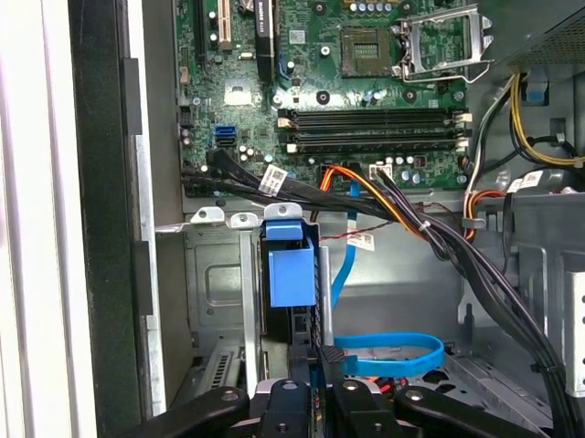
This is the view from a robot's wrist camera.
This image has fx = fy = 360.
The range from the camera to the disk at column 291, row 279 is 7 inches.
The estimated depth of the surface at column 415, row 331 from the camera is 13 inches.
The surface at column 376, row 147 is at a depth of 12 inches.
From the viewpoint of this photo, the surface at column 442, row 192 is 13 inches away.
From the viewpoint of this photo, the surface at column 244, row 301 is 7 inches away.
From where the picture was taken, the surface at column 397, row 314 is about 13 inches away.
